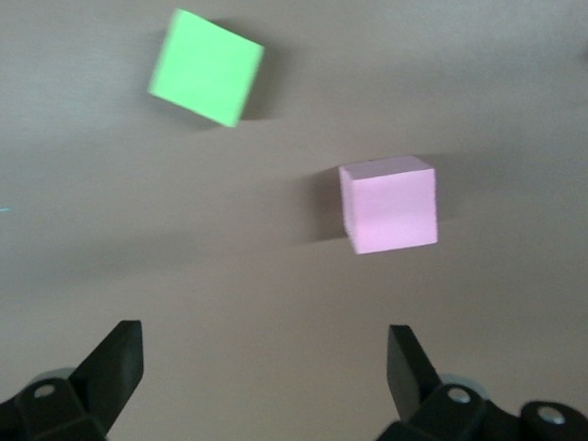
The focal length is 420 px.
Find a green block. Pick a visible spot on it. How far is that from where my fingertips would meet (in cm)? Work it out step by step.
Where the fingertips would meet: at (265, 345), depth ≈ 16.4 cm
Green block: at (206, 69), depth ≈ 28.1 cm
Ahead = object depth − fingertip depth = 28.1 − 16.4 = 11.7 cm
Right of the fingertips ≈ -4.7 cm
Down from the fingertips ≈ -14.2 cm
Straight-line distance = √(ahead² + right² + down²) = √(11.7² + (-4.7)² + (-14.2)²) = 19.0 cm
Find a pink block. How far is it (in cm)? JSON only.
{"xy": [388, 194], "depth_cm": 31.0}
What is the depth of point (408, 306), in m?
0.400
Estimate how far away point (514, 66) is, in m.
0.347
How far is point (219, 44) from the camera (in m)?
0.278
